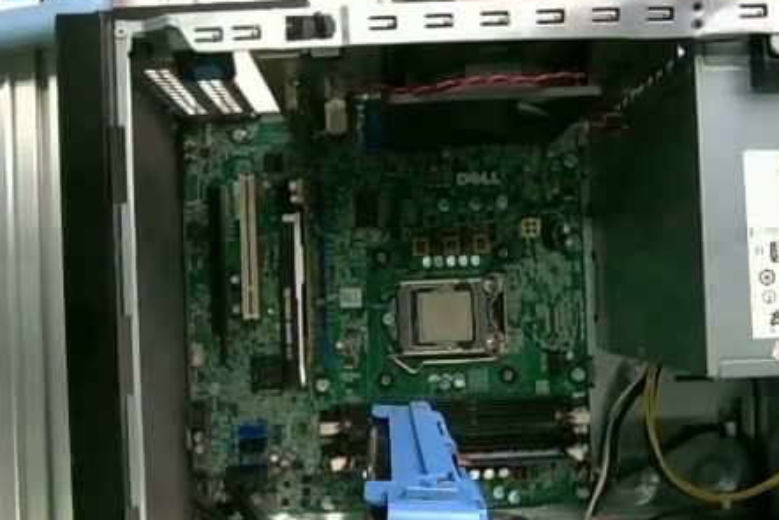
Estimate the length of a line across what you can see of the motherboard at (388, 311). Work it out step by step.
True span ≈ 24.3 cm
Endpoints: (189, 317), (585, 307)
Span in pixels = √((585 − 189)² + (317 − 307)²) = 396 px
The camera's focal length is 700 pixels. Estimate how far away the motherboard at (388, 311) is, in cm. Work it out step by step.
Distance = focal length × true span / span in pixels = 700 × 24.3 / 396 = 43.0 cm
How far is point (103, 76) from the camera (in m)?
0.272
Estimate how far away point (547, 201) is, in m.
0.429
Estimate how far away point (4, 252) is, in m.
0.446
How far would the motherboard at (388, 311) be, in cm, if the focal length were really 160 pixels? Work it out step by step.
Distance = focal length × true span / span in pixels = 160 × 24.3 / 396 = 9.8 cm
